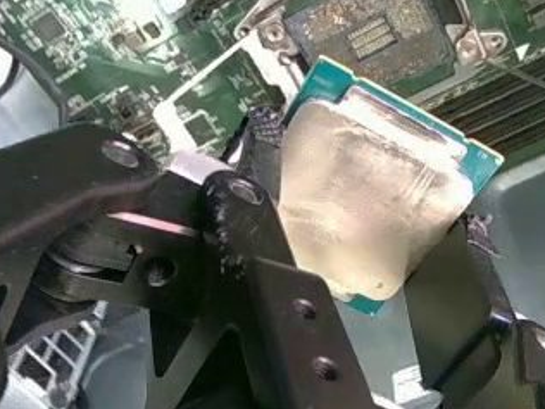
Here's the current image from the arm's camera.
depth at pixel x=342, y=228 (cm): 15
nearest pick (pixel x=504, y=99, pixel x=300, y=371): pixel x=300, y=371
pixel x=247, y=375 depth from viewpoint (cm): 8
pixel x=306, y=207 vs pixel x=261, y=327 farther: pixel x=306, y=207
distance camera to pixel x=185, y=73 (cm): 32
